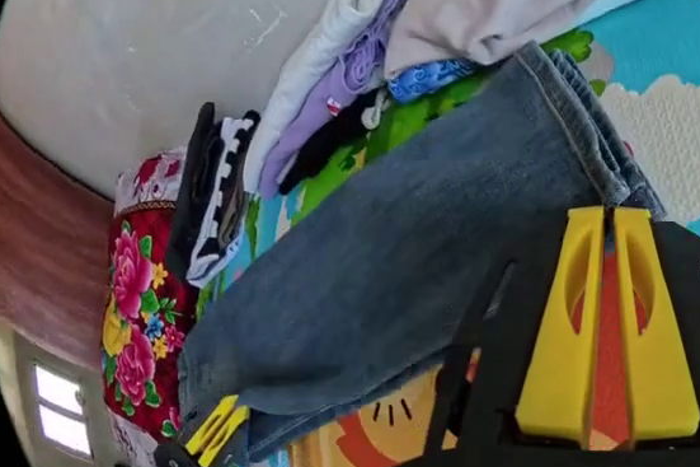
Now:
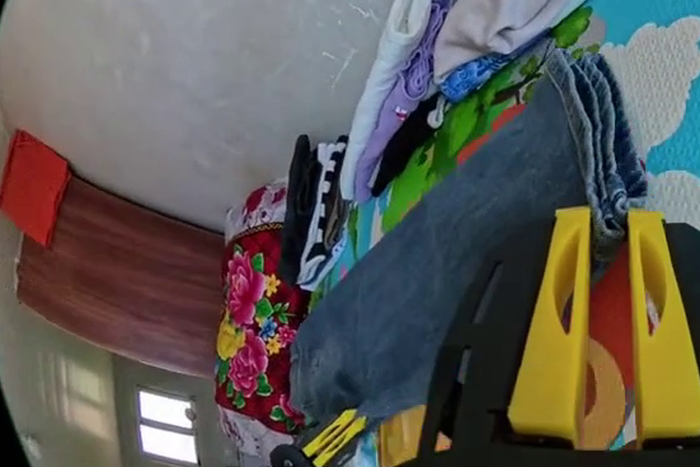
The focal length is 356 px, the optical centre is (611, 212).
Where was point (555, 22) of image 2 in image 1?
[545, 39]
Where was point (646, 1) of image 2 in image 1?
[667, 48]
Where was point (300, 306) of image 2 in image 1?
[188, 304]
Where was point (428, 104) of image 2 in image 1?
[366, 100]
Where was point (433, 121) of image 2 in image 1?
[368, 120]
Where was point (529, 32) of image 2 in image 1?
[514, 44]
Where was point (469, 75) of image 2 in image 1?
[427, 77]
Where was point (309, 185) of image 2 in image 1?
[208, 165]
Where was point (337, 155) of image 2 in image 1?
[242, 134]
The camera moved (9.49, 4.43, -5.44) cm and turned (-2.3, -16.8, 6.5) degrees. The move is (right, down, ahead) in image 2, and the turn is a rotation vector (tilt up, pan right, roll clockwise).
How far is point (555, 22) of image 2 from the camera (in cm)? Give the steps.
In image 1: (545, 39)
Lens distortion: too large to triangulate
Depth ≈ 45.6 cm
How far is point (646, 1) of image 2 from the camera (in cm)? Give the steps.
In image 1: (667, 48)
Lens distortion: too large to triangulate
Depth ≈ 36.4 cm
